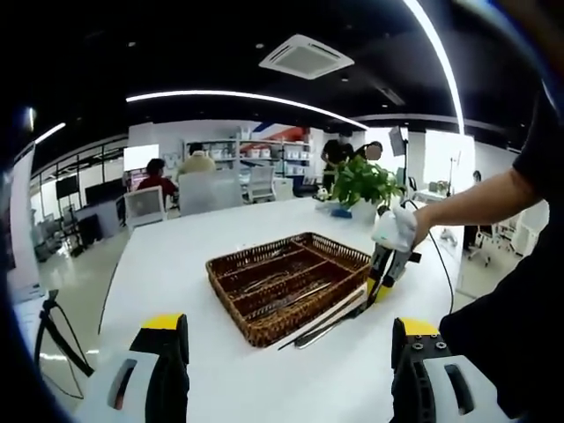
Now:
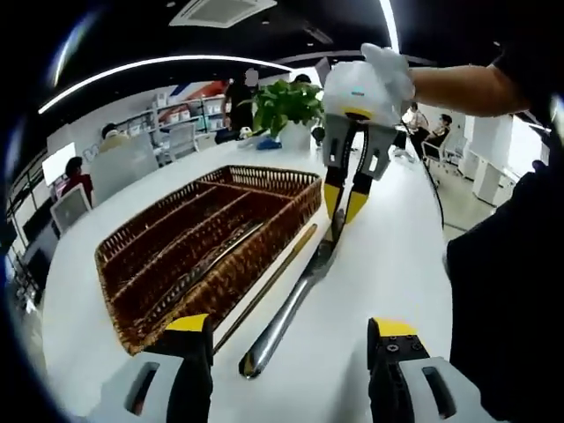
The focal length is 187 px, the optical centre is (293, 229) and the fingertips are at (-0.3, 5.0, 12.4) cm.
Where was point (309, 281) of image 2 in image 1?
[351, 320]
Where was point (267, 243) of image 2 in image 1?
[333, 296]
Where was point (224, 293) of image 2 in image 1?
[302, 315]
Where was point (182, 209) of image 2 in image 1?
[279, 259]
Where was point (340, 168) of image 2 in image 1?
[378, 270]
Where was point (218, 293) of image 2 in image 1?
[298, 315]
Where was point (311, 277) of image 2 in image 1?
[352, 316]
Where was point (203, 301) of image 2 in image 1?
[290, 317]
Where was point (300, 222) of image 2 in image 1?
[354, 287]
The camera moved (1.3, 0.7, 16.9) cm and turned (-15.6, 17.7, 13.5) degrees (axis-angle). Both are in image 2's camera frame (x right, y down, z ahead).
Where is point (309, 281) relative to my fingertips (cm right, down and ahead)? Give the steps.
Match in image 1: (351, 320)
Lens distortion: too large to triangulate
Estimated depth: about 19.7 cm
Right of the camera: about 1.8 cm
Down from the camera: about 5.6 cm
From the fingertips = (right, down, depth) - fingertips = (1.8, 5.6, 19.7) - (-0.3, 5.0, 12.4) = (2.1, 0.6, 7.3) cm
Between the fingers? no
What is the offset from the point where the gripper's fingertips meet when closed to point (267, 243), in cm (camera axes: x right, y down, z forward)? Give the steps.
Match in image 1: (333, 296)
Lens distortion: too large to triangulate
Estimated depth: about 20.7 cm
Right of the camera = (x - centre x) * depth / focal length = (267 - 293) * 20.7 / 187 = -2.9 cm
Down from the camera = (y - centre y) * depth / focal length = (243 - 229) * 20.7 / 187 = 1.5 cm
From the fingertips = (right, down, depth) - fingertips = (-2.9, 1.5, 20.7) - (-0.3, 5.0, 12.4) = (-2.6, -3.5, 8.3) cm
Between the fingers? no
